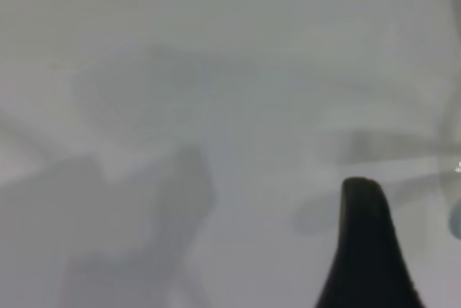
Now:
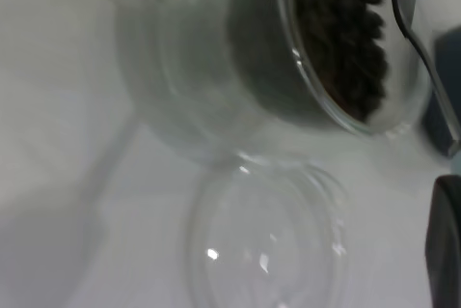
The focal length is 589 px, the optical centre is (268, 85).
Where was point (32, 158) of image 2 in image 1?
[395, 18]
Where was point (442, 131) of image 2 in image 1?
out of view
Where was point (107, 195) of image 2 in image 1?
[428, 64]
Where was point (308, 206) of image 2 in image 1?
out of view
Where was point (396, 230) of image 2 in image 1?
out of view
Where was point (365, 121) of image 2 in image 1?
out of view
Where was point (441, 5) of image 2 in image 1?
out of view
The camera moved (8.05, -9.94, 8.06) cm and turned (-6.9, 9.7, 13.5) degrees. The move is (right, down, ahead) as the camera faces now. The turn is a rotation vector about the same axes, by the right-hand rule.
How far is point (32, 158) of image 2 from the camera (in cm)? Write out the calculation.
In image 1: (395, 18)
Lens distortion: small
Without the rotation = (395, 18) rotated by (6.9, -9.7, -13.5) degrees = (268, -69)
Parallax in x = 268 − 32 = 236 px
Pixels from centre = 268 − 268 = 0 px
Depth = (focal length × move right − pixels from centre × move ahead) ÷ parallax = (589 × 8.05 − 0 × 8.06) ÷ 236 = (4741.45 − 0) ÷ 236 = 4741.45 ÷ 236 = 20.1 cm
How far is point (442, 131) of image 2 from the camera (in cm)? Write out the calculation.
In image 1: out of view, so can't triangulate
Depth ≈ 36.2 cm
